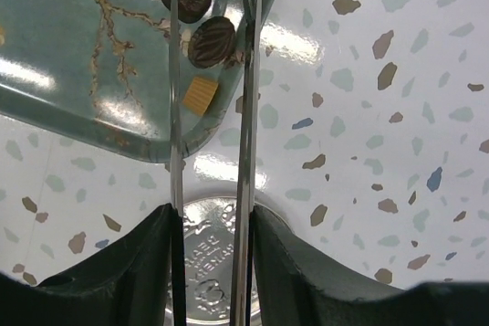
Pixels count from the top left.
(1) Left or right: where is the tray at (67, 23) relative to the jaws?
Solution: The answer is left.
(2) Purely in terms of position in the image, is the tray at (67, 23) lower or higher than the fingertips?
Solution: The tray at (67, 23) is higher in the image.
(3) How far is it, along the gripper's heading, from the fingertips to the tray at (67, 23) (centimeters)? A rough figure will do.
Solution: About 13 centimeters along the axis.
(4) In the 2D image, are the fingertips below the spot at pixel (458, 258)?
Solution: No.
